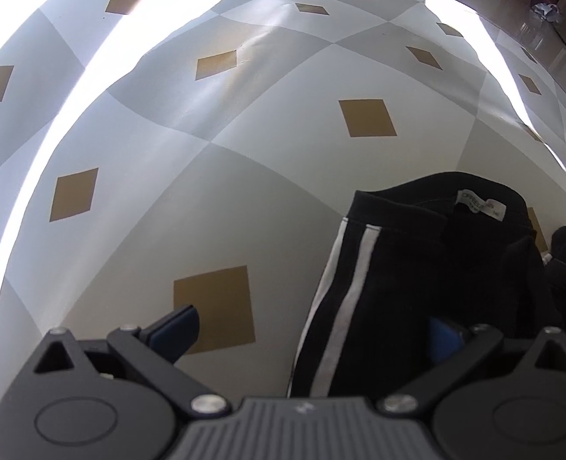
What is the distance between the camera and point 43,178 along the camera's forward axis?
0.224 meters

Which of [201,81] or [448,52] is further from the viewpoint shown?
[448,52]

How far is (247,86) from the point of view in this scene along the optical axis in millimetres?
261

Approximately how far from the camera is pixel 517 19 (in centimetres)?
177.8

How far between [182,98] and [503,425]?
1.005ft

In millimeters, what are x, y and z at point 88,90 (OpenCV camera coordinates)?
(-193, -136, 256)

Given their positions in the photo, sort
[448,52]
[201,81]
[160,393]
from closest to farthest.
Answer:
[160,393] → [201,81] → [448,52]

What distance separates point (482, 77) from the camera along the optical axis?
0.355 meters

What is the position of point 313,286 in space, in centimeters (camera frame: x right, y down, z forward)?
(1.7, 3.1, 17.5)

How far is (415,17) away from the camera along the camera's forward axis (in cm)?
42.8

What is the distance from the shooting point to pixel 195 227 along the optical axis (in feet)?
0.627

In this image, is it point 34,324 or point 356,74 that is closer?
point 34,324

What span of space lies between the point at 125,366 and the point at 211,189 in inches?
5.62

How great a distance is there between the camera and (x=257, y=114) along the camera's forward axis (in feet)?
0.786

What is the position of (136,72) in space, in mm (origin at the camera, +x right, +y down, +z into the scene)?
(-152, -160, 281)

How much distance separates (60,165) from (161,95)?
114 millimetres

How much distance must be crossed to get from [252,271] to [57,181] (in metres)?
0.194

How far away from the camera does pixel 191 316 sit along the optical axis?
130 millimetres

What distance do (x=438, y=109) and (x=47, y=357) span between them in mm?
323

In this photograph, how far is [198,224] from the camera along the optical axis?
19.2 cm

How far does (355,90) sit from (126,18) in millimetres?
274

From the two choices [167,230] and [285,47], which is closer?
[167,230]

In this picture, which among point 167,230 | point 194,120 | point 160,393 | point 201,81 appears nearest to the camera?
point 160,393
